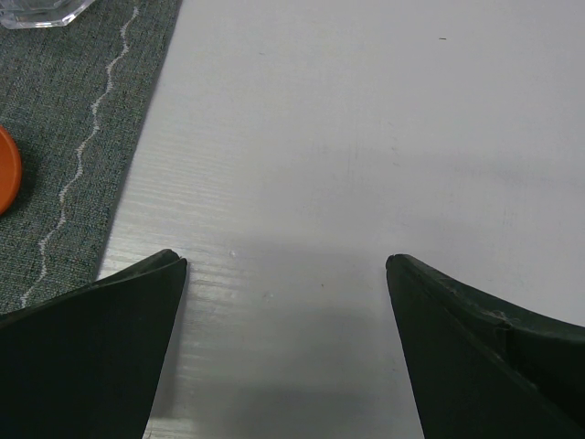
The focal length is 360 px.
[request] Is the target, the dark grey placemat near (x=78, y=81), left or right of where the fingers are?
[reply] Easy: left.
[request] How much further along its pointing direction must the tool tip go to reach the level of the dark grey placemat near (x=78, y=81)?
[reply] 0.076m along the approach axis.
